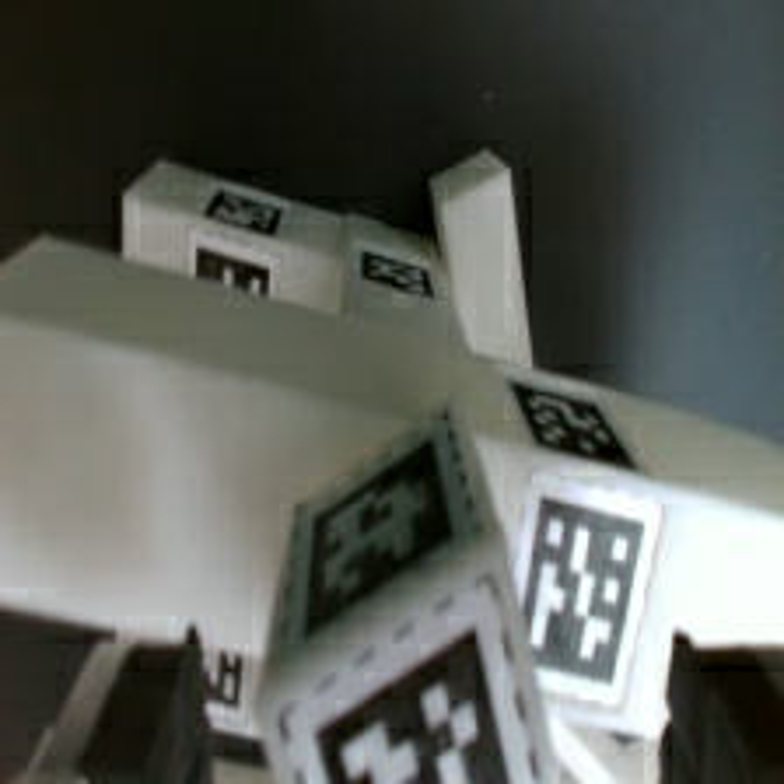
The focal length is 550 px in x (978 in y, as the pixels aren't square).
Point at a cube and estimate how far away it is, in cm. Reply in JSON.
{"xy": [397, 652], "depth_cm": 6.5}
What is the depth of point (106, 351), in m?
0.09
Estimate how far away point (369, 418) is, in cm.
9.8
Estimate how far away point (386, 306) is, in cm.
14.1
